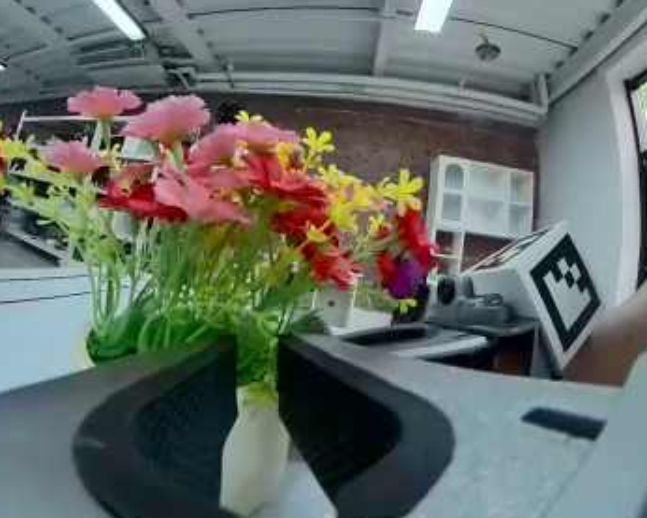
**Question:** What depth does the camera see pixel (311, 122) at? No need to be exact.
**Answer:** Roughly 302 cm

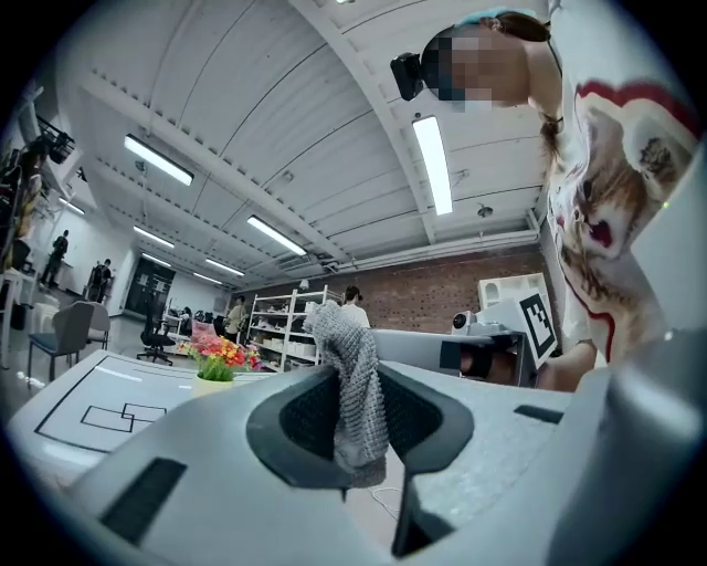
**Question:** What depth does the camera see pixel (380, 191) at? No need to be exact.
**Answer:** Roughly 223 cm

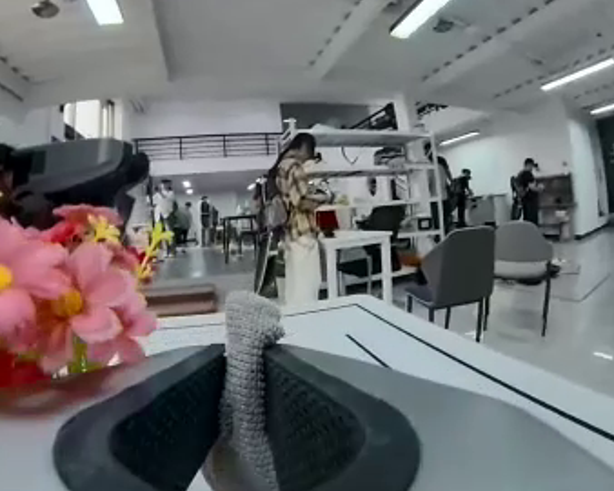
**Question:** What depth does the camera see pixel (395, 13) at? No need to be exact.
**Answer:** Roughly 235 cm

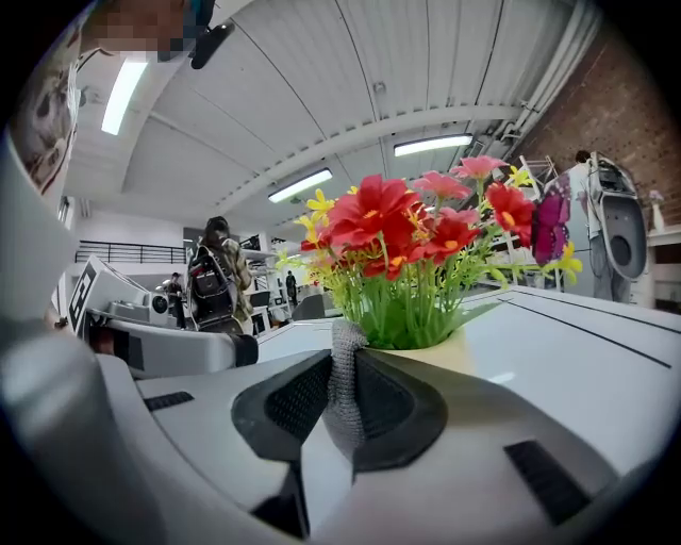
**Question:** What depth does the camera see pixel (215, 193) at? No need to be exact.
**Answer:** Roughly 247 cm

